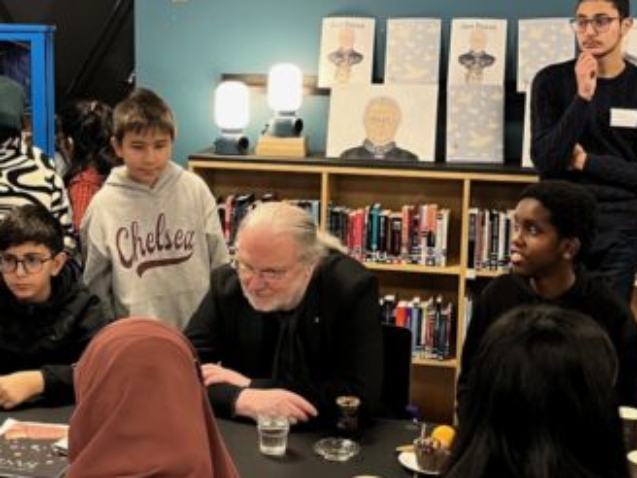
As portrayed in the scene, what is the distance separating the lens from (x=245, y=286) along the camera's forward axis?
2.65 metres

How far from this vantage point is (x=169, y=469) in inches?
56.8

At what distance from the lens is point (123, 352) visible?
1.47 m

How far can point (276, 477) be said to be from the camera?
2.15 meters

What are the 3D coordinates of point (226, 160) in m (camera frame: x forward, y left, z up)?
(4.58, 0.41, 0.35)

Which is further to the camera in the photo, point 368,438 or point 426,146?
point 426,146

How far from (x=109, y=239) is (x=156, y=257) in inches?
6.2

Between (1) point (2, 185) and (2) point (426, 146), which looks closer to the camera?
(1) point (2, 185)

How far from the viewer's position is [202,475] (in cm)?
147

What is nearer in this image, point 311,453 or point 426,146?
point 311,453

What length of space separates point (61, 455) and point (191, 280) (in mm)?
1155

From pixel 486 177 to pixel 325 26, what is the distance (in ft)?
3.37

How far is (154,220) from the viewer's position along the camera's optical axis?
326cm

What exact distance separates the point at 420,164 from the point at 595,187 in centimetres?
96

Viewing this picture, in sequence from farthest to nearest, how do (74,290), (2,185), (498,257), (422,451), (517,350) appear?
(498,257)
(2,185)
(74,290)
(422,451)
(517,350)

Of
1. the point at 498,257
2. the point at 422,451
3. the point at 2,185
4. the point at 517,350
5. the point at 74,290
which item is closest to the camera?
the point at 517,350

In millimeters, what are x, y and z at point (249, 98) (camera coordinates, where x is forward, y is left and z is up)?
(4828, 321, 654)

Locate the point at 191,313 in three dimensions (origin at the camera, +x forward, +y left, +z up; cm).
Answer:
(332, 41, -24)

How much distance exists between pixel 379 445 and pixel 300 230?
585mm

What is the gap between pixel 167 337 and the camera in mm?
1516

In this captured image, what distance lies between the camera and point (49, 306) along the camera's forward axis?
2.77m

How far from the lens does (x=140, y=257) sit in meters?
3.25

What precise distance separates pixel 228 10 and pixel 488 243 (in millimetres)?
1608
